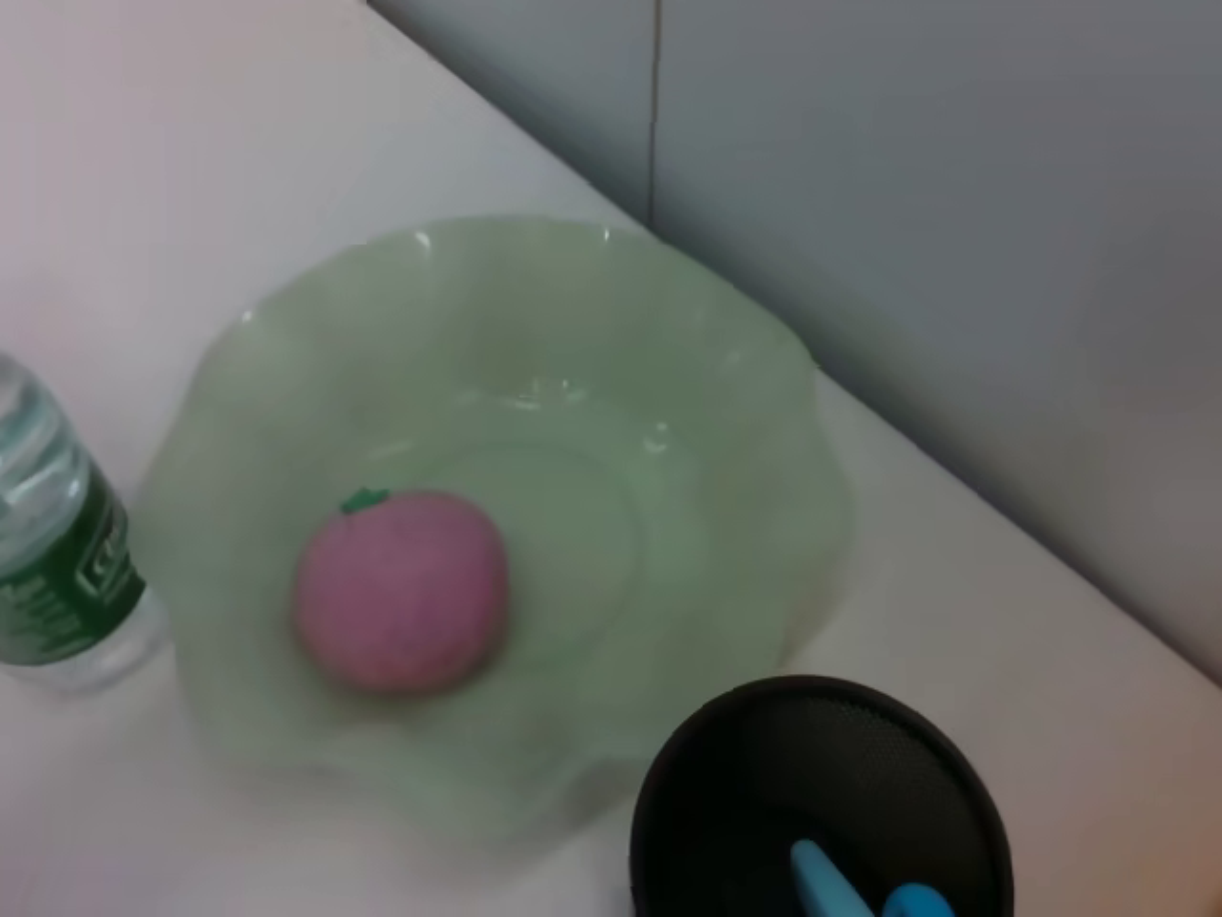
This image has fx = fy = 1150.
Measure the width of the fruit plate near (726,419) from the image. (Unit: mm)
209
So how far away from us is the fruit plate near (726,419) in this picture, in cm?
40.2
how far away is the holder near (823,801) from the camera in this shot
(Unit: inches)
11.3
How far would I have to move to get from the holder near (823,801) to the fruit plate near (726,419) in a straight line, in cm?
15.2
